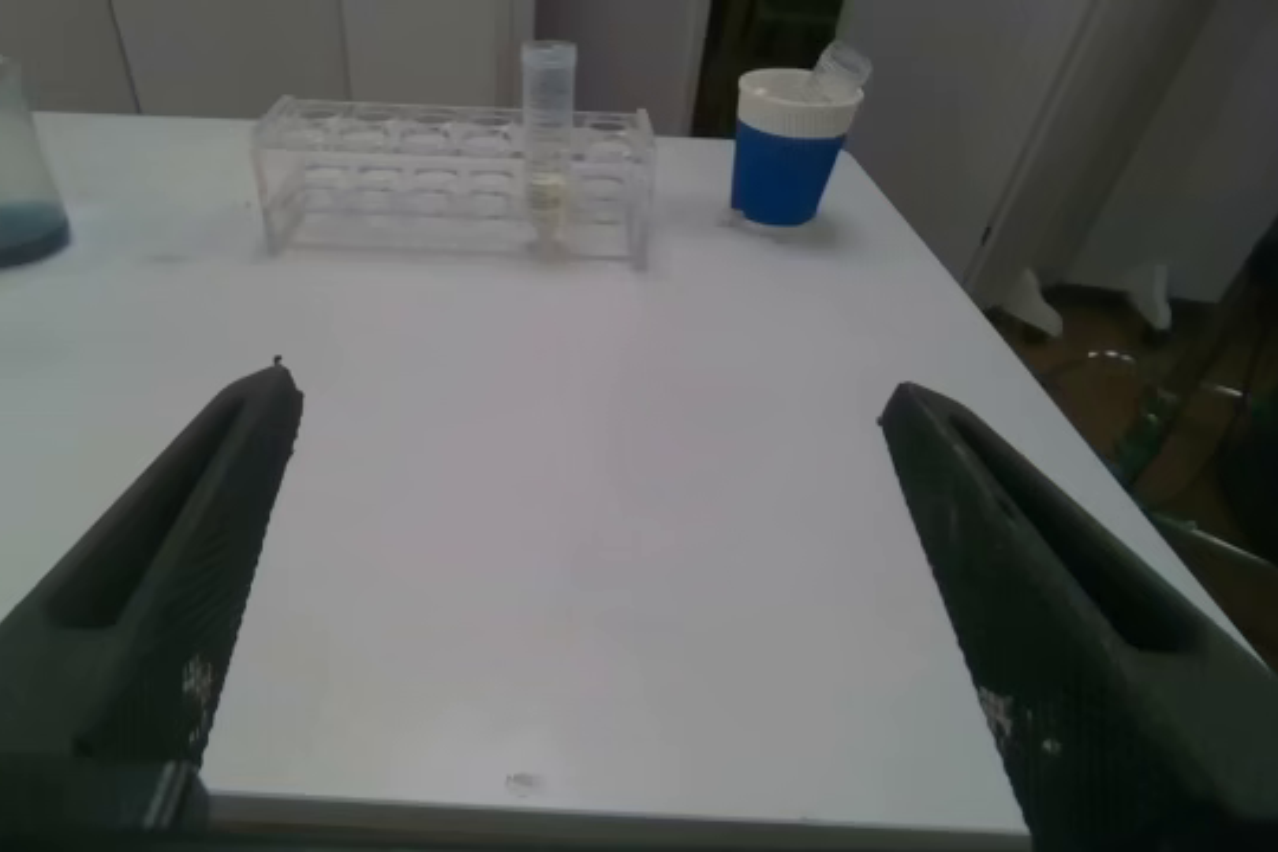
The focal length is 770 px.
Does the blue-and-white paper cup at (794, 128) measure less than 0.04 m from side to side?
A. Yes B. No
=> B
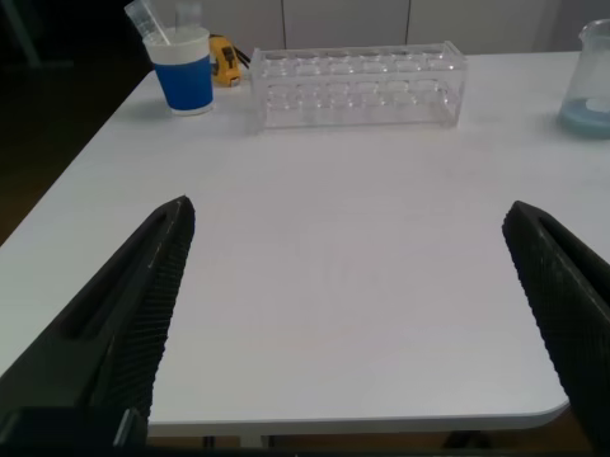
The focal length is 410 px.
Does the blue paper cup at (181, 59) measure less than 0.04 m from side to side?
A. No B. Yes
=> A
